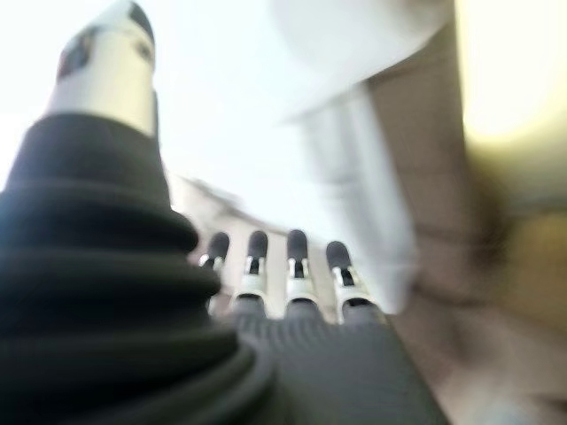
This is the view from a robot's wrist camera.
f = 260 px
1. Where along the depth axis is the spot at (331,35), counting from the camera (cm)? Format: JSON
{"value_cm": 37.4}
2. depth from camera for the spot at (460,91)
In cm, please. Format: JSON
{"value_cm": 42.9}
3. Which is closer to where the photo was taken from, the spot at (267,68) or the spot at (495,203)? Format: JSON
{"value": "spot at (267,68)"}
4. Checking: how far is the spot at (401,82) from my camera right now (cm)? Format: JSON
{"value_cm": 47.6}
5. Depth comparison between the spot at (230,26) and the spot at (287,163): which is farther? Format: JSON
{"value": "spot at (287,163)"}
